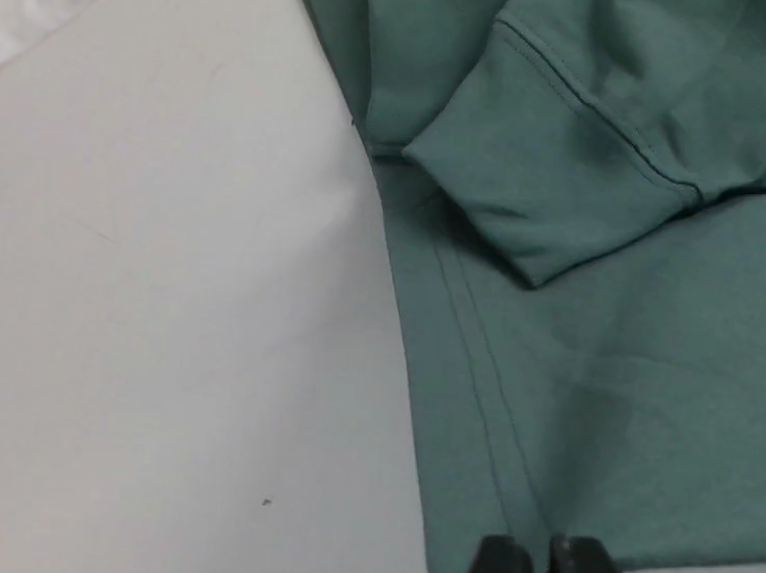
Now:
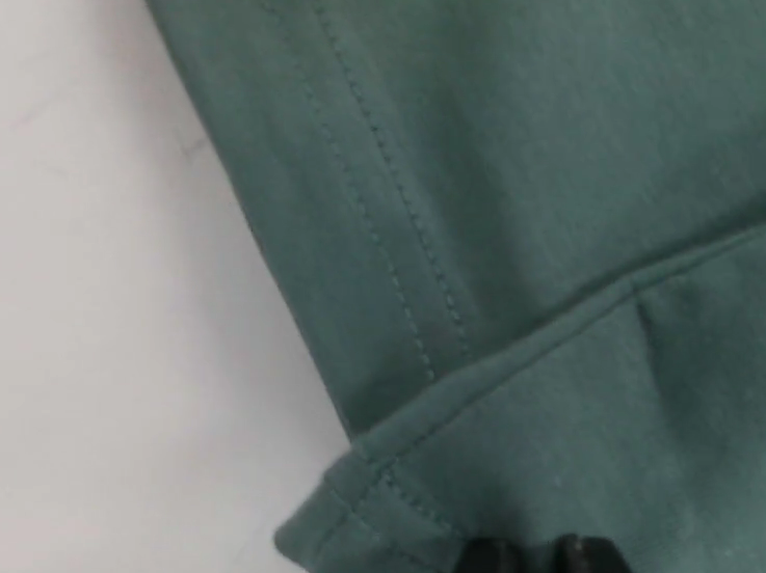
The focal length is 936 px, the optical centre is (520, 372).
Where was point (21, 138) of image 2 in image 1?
[138, 92]
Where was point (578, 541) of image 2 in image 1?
on the gripper
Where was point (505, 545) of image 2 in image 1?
on the gripper
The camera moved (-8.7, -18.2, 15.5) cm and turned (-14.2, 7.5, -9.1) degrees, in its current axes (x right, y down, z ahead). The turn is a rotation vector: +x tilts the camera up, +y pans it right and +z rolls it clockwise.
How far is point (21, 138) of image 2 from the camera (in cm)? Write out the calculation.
In image 1: (138, 92)
Lens distortion: small
With the camera's turn undone = (138, 92) rotated by (14.2, -7.5, 9.1) degrees = (5, -301)
Parallax in y = -301 - 138 = -439 px
Pixels from centre = -301 - 372 = -673 px
Depth = (focal length * move down - pixels from centre * move ahead) / parallax = (936 * (-18.2) - (-673) * 15.5) / (-439) = (-17035.2 - (-10431.5)) / (-439) = -6603.7 / (-439) = 15.0 cm
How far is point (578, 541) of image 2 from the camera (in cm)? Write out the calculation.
In image 1: it moves with the camera, so can't triangulate
Estimated depth ~ 11.3 cm
